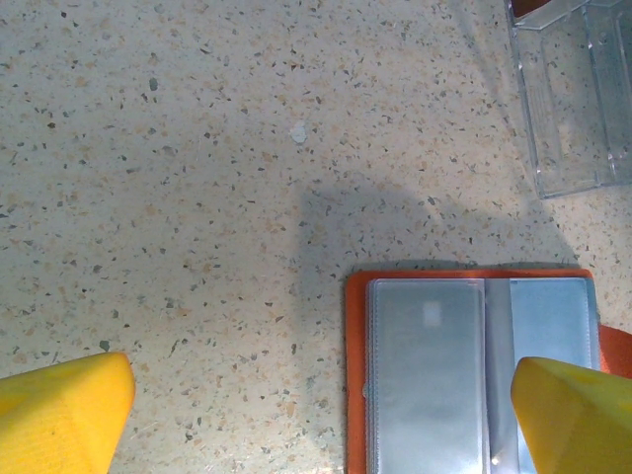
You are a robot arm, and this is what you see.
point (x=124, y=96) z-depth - 0.15 meters
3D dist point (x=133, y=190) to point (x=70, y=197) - 0.02 meters
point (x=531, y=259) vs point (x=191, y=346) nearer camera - point (x=191, y=346)
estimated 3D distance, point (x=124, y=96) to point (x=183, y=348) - 0.10 meters
